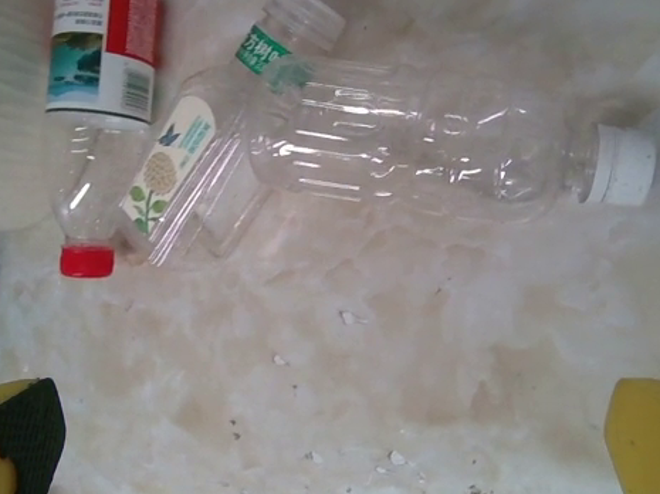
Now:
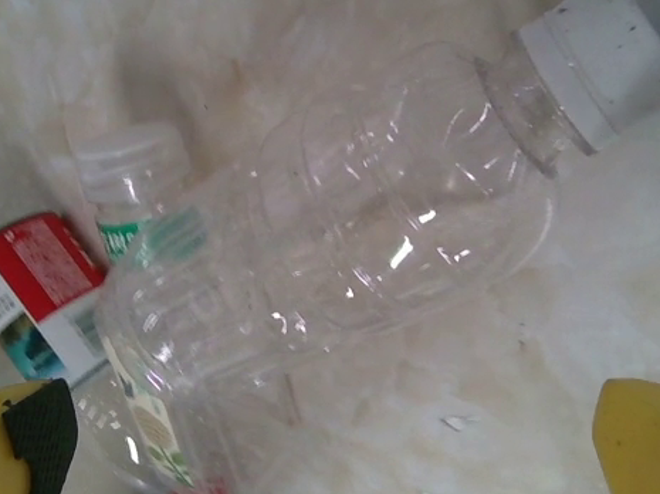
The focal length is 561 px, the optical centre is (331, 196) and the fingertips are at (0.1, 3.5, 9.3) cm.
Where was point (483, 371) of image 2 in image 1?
[399, 294]
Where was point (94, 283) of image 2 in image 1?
[153, 62]
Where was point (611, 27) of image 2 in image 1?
[641, 150]
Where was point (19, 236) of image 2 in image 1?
out of view
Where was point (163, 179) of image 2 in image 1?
[318, 40]
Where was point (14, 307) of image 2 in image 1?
[99, 27]
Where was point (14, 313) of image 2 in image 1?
[97, 30]
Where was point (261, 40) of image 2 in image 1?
[441, 24]
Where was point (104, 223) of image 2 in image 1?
[263, 31]
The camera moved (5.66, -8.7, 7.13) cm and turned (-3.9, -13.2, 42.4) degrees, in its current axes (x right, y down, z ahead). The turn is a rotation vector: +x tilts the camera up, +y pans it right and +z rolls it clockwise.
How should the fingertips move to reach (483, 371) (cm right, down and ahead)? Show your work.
Same point in image 1: (399, 294)
Lens distortion: small
With the camera's turn undone = (399, 294) rotated by (3.9, 13.2, -42.4) degrees = (563, 140)
Disparity in y = 140 − 371 = -231 px
Pixels from centre = 140 − 196 = -56 px
Depth = (focal length × move down − pixels from centre × move ahead) ÷ disparity = (561 × (-8.7) − (-56) × 7.13) ÷ (-231) = (-4880.7 − (-399.28)) ÷ (-231) = -4481.42 ÷ (-231) = 19.4 cm
Right of the camera = (x − centre x) × depth ÷ focal length = (483 − 331) × 19.4 ÷ 561 = 5.3 cm
Down from the camera = (y − centre y) × depth ÷ focal length = (371 − 196) × 19.4 ÷ 561 = 6.1 cm
From the fingertips = (right, down, depth) − fingertips = (5.3, 6.1, 19.4) − (0.1, 3.5, 9.3) = (5.2, 2.6, 10.1) cm
Between the fingers? no
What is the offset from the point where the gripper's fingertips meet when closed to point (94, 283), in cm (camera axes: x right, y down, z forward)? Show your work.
Same point in image 1: (153, 62)
Lens distortion: small
With the camera's turn undone = (153, 62) rotated by (3.9, 13.2, -42.4) degrees = (222, 138)
Disparity in y = 138 − 283 = -145 px
Pixels from centre = 138 − 196 = -58 px
Depth = (focal length × move down − pixels from centre × move ahead) ÷ disparity = (561 × (-8.7) − (-58) × 7.13) ÷ (-145) = (-4880.7 − (-413.54)) ÷ (-145) = -4467.16 ÷ (-145) = 30.8 cm
Right of the camera = (x − centre x) × depth ÷ focal length = (94 − 331) × 30.8 ÷ 561 = -13.0 cm
Down from the camera = (y − centre y) × depth ÷ focal length = (283 − 196) × 30.8 ÷ 561 = 4.8 cm
From the fingertips = (right, down, depth) − fingertips = (-13.0, 4.8, 30.8) − (0.1, 3.5, 9.3) = (-13.1, 1.3, 21.5) cm
Between the fingers? no
